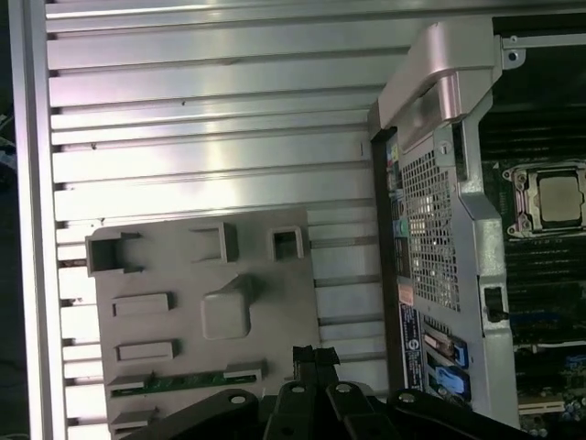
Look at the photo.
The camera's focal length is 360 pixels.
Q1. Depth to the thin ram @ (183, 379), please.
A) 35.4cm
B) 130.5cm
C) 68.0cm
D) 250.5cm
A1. A

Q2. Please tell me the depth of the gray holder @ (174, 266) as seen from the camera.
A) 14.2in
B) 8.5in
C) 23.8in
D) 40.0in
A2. A

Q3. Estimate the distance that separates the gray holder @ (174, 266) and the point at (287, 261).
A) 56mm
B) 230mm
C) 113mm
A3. C

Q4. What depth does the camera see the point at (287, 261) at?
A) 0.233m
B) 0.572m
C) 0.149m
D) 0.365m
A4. D

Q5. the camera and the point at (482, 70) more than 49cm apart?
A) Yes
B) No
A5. B

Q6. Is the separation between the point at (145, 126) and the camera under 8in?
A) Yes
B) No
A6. B

